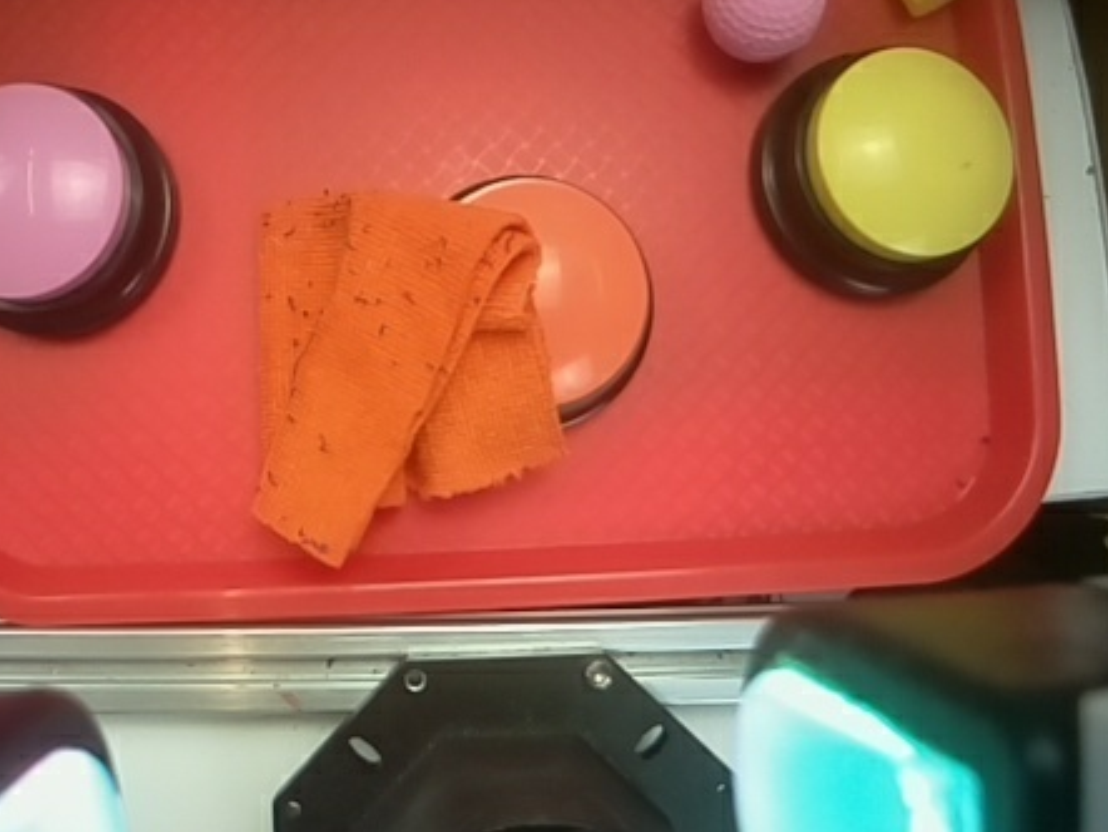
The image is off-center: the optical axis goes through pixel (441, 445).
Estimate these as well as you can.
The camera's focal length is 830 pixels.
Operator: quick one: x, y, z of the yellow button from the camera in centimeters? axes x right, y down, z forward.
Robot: 15.8, -9.3, 26.8
